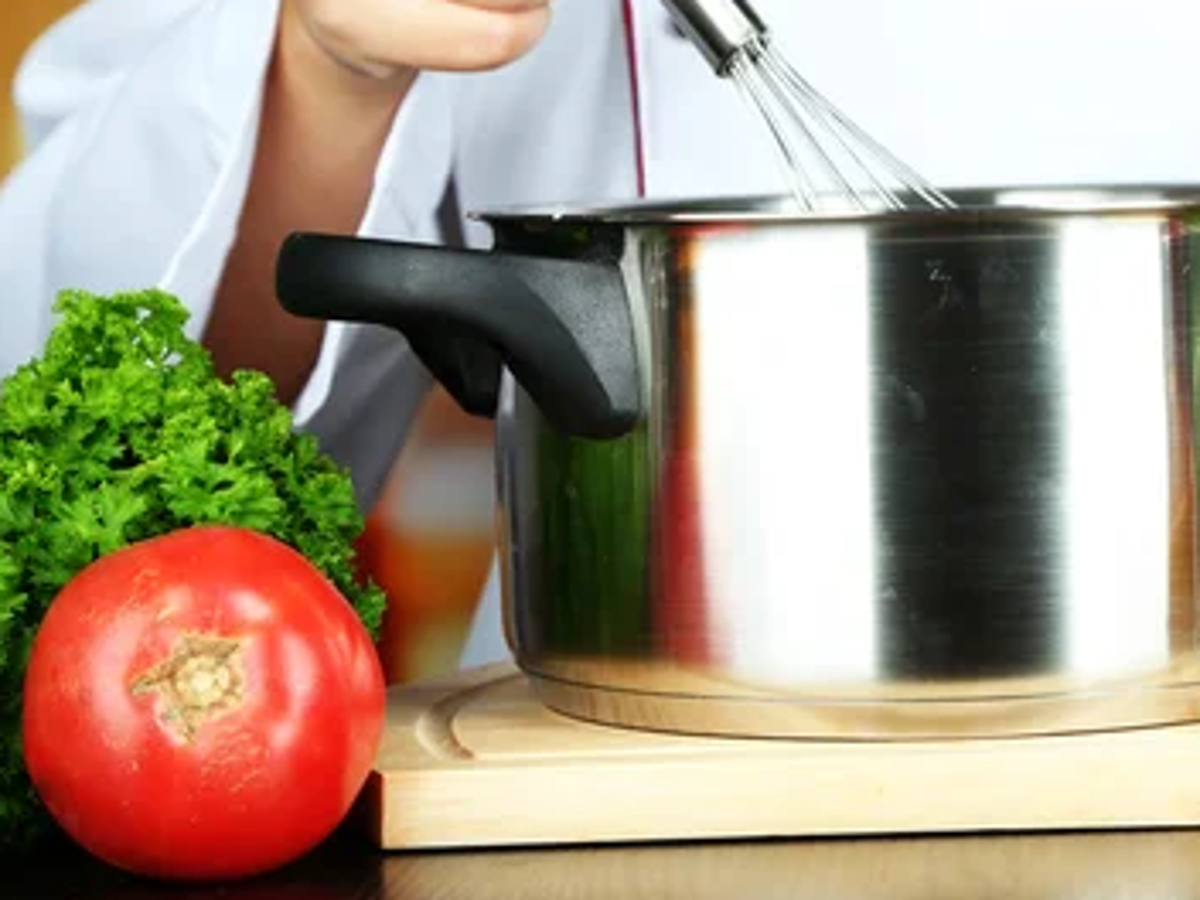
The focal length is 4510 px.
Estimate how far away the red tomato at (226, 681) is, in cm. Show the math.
Endpoints: (22, 702), (386, 702)
Real size: about 7.7 cm
Apparent size = 386 - 22 = 364 px
Distance = focal length * real size / apparent size = 4510 * 7.7 / 364 = 95.4 cm
